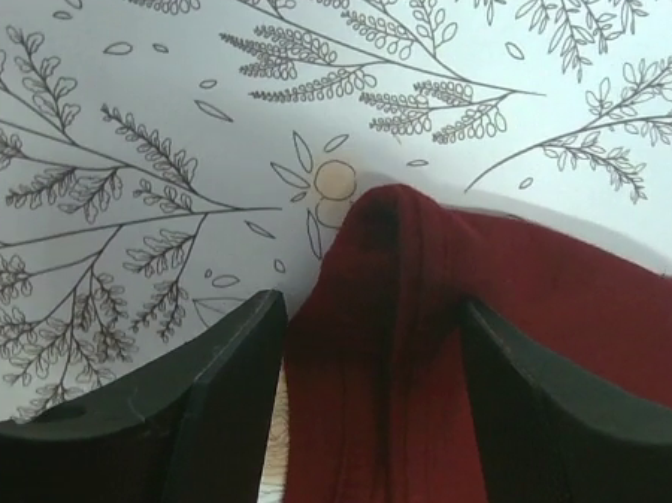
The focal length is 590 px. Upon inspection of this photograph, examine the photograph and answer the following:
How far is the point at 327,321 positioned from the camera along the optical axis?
152 mm

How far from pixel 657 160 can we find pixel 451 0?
7.2 cm

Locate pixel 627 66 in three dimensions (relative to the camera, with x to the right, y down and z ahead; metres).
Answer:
(0.075, -0.047, 0.144)

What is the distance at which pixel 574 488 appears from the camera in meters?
0.062

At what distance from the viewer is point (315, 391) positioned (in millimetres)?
158

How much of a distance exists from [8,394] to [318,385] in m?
0.079

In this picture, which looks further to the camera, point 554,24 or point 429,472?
point 429,472

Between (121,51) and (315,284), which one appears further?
(315,284)

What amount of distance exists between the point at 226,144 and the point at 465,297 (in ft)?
0.228

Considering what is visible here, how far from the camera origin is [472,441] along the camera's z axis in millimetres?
165

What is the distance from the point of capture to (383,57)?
5.41 inches

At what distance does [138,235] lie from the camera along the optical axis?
144mm

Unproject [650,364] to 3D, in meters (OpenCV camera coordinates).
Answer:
(0.091, 0.033, 0.163)

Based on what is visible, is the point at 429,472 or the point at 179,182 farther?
the point at 429,472

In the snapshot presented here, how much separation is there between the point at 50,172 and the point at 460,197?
0.325 feet

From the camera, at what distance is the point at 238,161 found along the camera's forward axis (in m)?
0.141

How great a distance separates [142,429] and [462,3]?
0.381 ft

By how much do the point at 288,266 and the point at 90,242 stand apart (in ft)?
0.157

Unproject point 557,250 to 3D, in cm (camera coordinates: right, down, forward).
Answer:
(5.9, 0.0, 15.2)

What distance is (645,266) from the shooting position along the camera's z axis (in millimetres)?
162

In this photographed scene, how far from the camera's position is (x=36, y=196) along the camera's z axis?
0.139m
